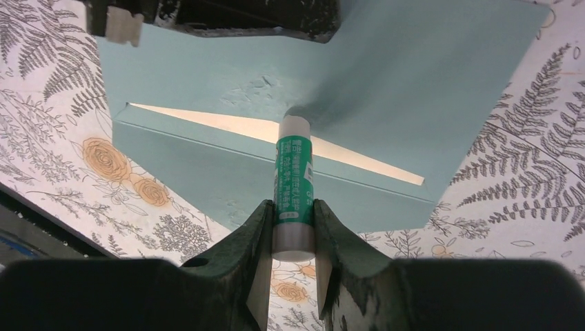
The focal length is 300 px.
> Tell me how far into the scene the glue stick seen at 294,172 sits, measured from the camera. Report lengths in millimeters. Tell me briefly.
In this image, the depth of the glue stick seen at 294,172 is roughly 143 mm.
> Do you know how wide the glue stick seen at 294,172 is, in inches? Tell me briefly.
The width across the glue stick seen at 294,172 works out to 0.7 in.
